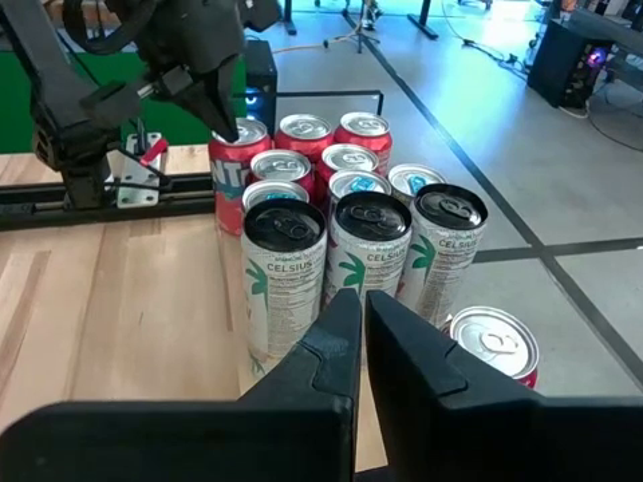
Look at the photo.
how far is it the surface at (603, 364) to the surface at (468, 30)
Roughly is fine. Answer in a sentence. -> The surface at (468, 30) lies at a distance from the surface at (603, 364) of about 371 cm.
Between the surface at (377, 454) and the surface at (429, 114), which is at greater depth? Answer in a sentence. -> Of the surface at (377, 454) and the surface at (429, 114), the one sitting further away is the surface at (429, 114).
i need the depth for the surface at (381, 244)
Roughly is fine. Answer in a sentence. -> The distance between the lens and the surface at (381, 244) is 28 cm.
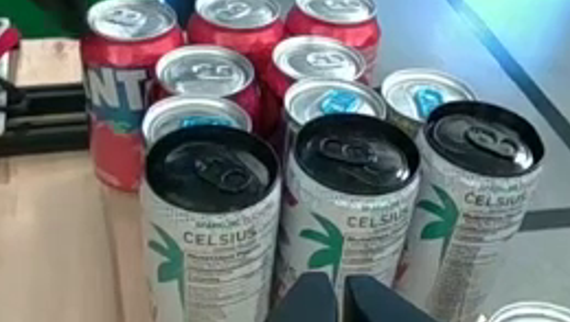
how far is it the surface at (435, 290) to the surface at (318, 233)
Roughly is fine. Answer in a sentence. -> The surface at (318, 233) lies at a distance from the surface at (435, 290) of about 8 cm.
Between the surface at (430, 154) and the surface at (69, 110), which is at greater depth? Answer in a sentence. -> Of the surface at (430, 154) and the surface at (69, 110), the one sitting further away is the surface at (69, 110).
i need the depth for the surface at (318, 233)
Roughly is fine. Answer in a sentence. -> The distance between the lens and the surface at (318, 233) is 29 cm.
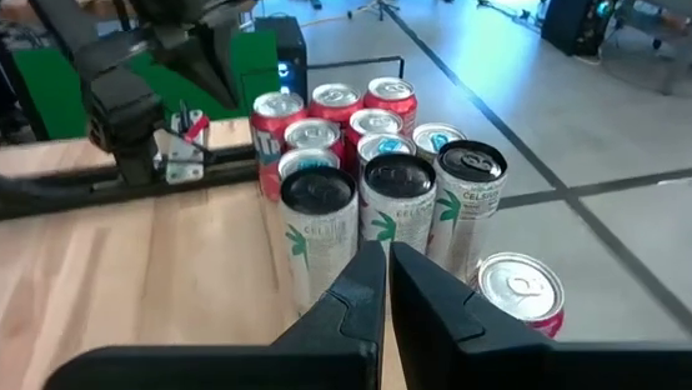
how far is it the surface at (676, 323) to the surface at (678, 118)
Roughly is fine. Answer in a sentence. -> The surface at (678, 118) lies at a distance from the surface at (676, 323) of about 161 cm.
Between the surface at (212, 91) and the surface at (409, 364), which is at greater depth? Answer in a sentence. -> Of the surface at (212, 91) and the surface at (409, 364), the one sitting further away is the surface at (212, 91).
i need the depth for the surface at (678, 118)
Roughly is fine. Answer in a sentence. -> The distance between the lens and the surface at (678, 118) is 235 cm.
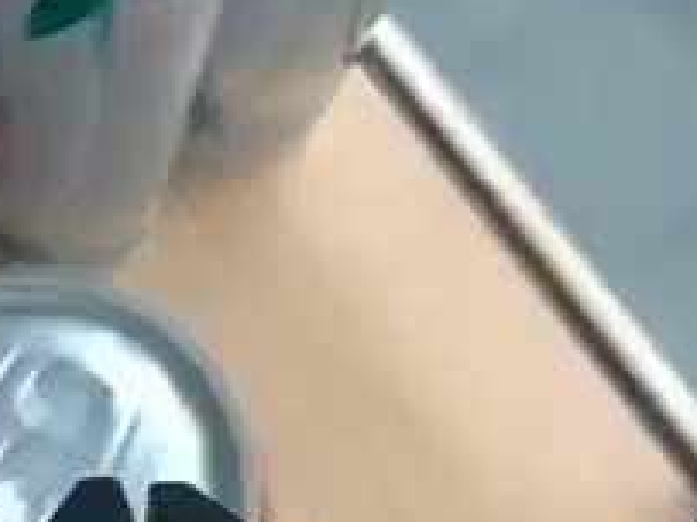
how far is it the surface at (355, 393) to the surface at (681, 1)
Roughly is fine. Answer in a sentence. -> The surface at (681, 1) lies at a distance from the surface at (355, 393) of about 139 cm.
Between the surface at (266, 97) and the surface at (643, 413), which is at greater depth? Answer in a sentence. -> Of the surface at (266, 97) and the surface at (643, 413), the one sitting further away is the surface at (643, 413).
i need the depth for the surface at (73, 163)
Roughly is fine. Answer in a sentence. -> The distance between the lens and the surface at (73, 163) is 21 cm.
